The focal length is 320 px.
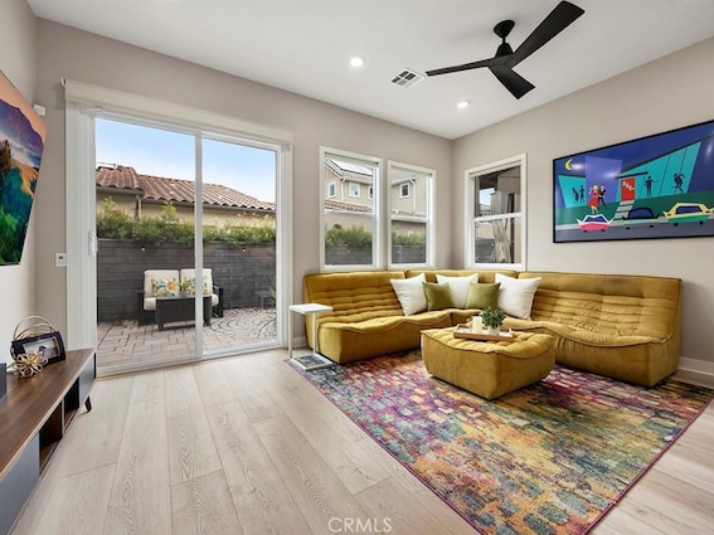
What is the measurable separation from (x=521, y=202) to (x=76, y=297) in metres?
5.05

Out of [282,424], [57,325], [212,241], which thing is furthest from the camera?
[212,241]

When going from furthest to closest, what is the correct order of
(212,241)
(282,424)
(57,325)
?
(212,241) → (57,325) → (282,424)

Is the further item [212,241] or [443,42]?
[212,241]

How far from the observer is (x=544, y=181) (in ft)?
13.4

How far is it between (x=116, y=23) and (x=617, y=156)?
16.2 ft

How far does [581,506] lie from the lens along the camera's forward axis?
4.69ft

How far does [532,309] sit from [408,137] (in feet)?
9.79

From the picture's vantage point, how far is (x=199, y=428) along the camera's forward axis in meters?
2.06

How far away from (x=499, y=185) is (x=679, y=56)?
2115 millimetres

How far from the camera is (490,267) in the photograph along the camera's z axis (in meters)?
4.83

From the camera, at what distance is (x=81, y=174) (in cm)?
275

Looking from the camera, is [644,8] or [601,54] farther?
[601,54]

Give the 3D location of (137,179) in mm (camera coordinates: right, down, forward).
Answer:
(-2101, -846, 3061)

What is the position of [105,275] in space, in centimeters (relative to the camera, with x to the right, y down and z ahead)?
(-231, 7, 293)

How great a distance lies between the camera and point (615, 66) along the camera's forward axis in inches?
128

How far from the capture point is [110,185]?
2934mm

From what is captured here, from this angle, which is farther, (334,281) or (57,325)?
(334,281)

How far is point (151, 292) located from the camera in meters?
3.19

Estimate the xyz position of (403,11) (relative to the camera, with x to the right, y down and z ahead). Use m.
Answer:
(0.37, -2.04, 2.53)

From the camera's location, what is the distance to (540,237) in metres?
4.15

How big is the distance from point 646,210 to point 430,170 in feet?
8.96

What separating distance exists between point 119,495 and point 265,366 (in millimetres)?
1708
